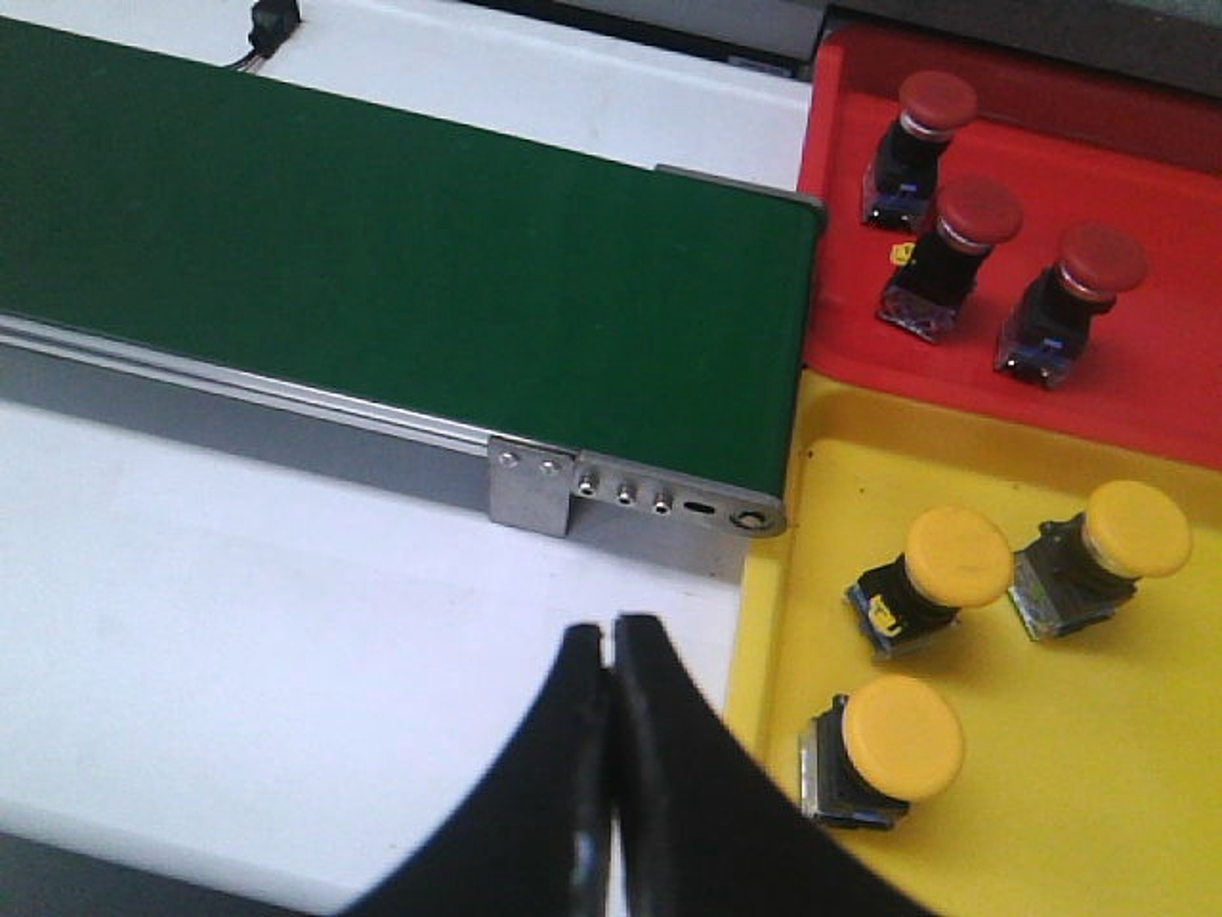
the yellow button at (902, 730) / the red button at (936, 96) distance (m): 0.305
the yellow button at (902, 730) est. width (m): 0.036
